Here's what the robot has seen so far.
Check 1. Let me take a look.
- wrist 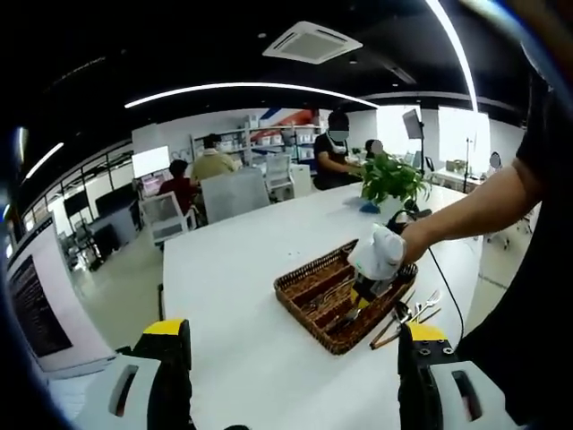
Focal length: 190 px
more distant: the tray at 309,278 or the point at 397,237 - the tray at 309,278
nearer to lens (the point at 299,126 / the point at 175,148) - the point at 175,148
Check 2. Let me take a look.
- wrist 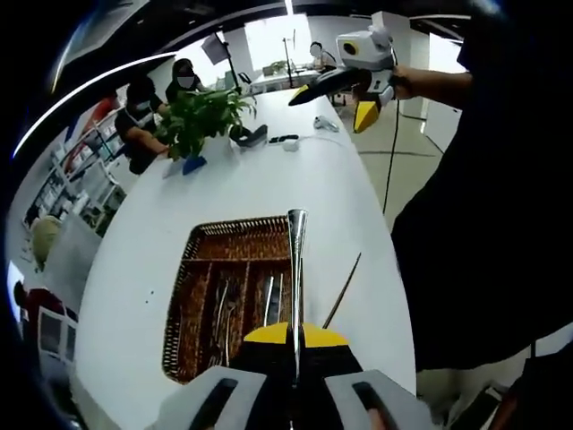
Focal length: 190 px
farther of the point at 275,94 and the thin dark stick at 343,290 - the point at 275,94
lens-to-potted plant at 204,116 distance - 0.47 meters
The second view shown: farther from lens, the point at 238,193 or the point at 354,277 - the point at 238,193
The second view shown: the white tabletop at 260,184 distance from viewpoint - 0.55 meters
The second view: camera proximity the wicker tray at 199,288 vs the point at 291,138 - the wicker tray at 199,288
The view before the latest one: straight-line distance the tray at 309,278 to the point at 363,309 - 0.18 meters
